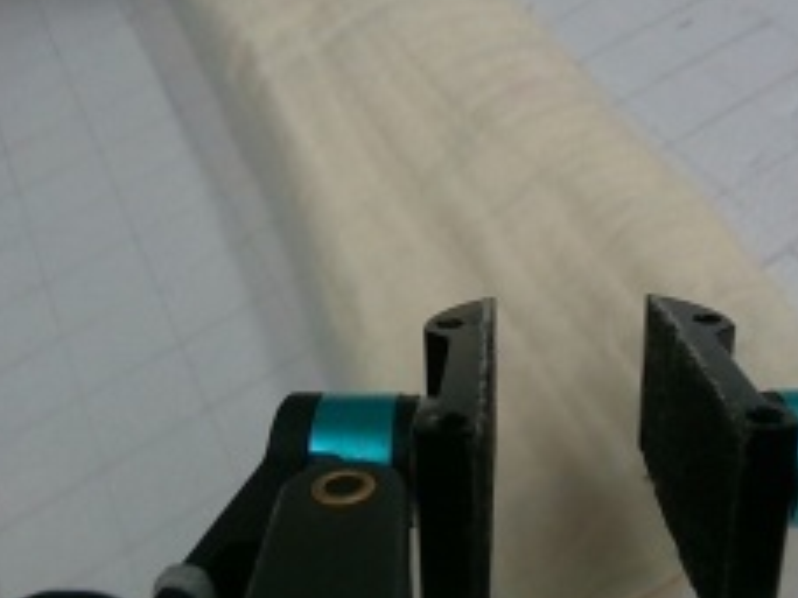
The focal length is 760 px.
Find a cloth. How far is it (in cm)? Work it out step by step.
Position in the image: (453, 166)
Edges: (333, 338), (691, 187)
Apparent size = sqrt((691 - 333)^2 + (338 - 187)^2) = 389 px
Real size ≈ 8.0 cm
Depth = focal length * real size / apparent size = 760 * 8.0 / 389 = 15.6 cm
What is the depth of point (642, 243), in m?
0.14
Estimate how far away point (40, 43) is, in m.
0.24
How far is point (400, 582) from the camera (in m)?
0.06
